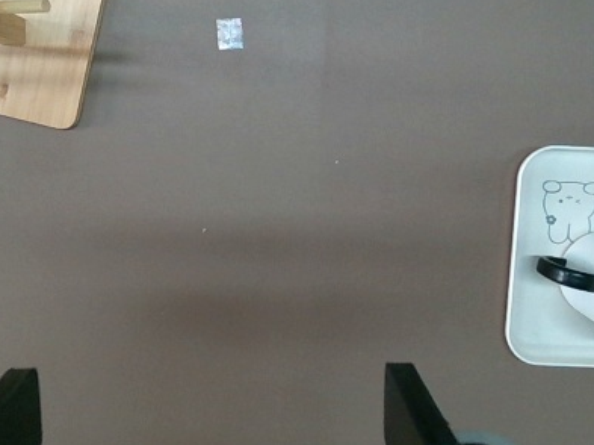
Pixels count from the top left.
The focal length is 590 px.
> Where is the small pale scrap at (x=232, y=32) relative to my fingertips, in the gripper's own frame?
0.4 in left / 5.8 in up / 16.5 in forward
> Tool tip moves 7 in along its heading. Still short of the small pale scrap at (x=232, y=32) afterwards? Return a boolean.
true
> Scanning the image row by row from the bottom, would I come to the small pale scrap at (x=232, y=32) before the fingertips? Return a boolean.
false
